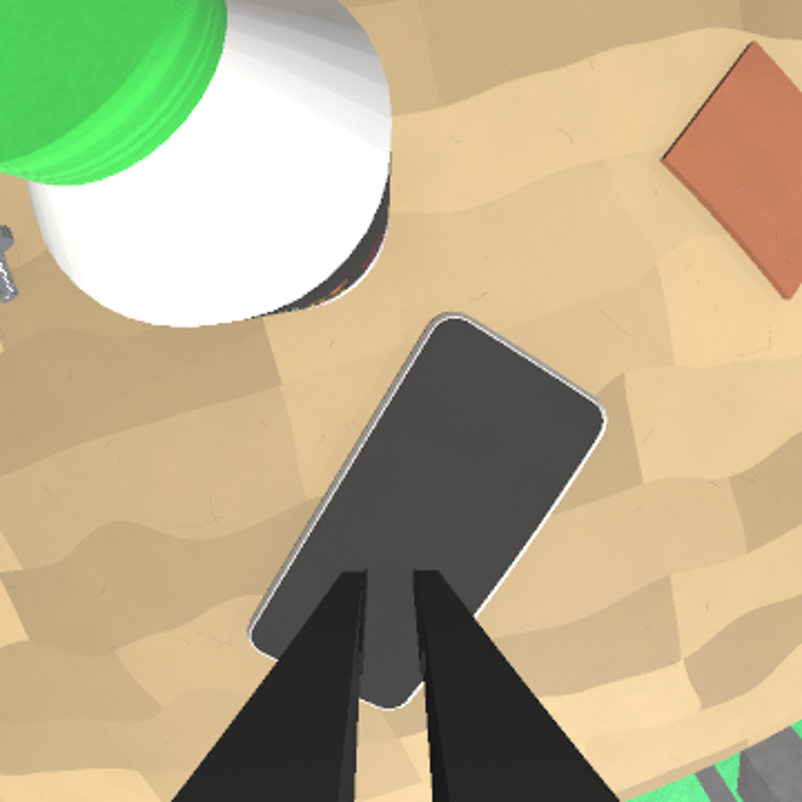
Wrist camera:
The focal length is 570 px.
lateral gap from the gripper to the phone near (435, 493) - right: 16 mm
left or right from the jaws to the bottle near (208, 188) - left
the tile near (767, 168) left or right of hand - right
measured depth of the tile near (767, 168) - 177 mm
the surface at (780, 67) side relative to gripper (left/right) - right
